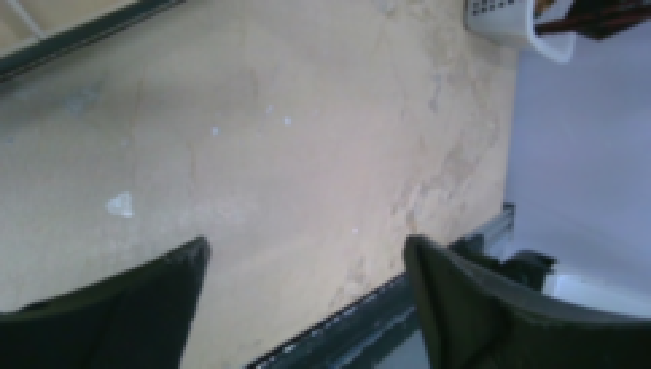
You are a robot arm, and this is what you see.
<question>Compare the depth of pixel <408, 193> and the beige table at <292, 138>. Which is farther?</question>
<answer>Pixel <408, 193></answer>
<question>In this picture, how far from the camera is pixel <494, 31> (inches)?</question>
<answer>19.3 in</answer>
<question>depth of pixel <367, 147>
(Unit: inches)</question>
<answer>15.4 in</answer>
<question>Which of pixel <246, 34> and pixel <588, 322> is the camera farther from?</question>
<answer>Pixel <246, 34></answer>
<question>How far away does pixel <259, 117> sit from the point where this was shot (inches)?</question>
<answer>11.2 in</answer>
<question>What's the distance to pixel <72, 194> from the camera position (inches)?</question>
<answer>7.9 in</answer>
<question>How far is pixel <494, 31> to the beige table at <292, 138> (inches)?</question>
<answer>15.1 in</answer>
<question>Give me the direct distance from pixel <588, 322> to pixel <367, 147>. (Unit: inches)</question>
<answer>13.6 in</answer>
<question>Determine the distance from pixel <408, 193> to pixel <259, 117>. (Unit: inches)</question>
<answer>10.4 in</answer>
